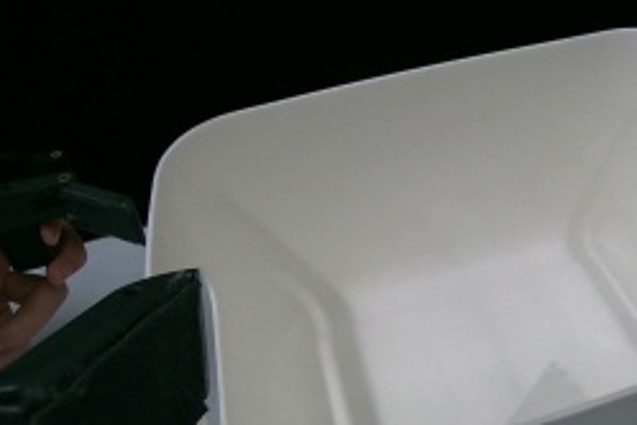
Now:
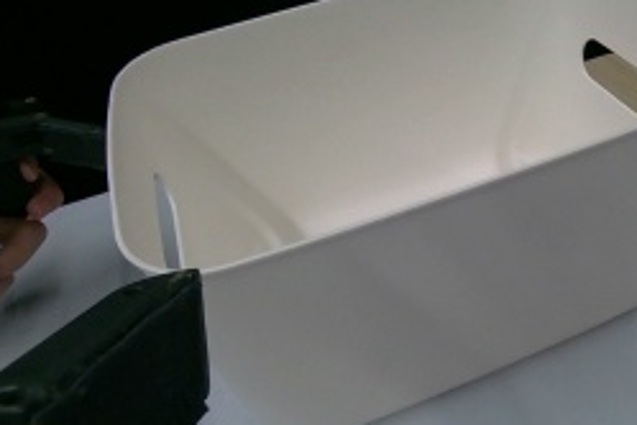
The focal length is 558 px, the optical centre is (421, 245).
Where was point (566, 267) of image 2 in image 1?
out of view
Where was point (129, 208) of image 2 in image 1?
hidden
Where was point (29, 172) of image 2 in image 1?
[50, 236]
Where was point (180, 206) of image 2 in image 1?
[220, 299]
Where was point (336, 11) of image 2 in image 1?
[415, 84]
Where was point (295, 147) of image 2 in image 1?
[350, 221]
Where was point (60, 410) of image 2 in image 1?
on the gripper
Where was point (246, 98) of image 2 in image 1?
[303, 172]
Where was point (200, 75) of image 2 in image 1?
[255, 149]
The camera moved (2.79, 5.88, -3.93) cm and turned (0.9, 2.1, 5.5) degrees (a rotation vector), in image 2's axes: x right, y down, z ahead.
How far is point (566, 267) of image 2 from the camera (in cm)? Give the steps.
Same point in image 1: out of view, so can't triangulate
Depth by eye: about 25.2 cm
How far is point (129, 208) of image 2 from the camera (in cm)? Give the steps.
Same point in image 1: hidden, so can't triangulate
Depth by eye: about 20.6 cm
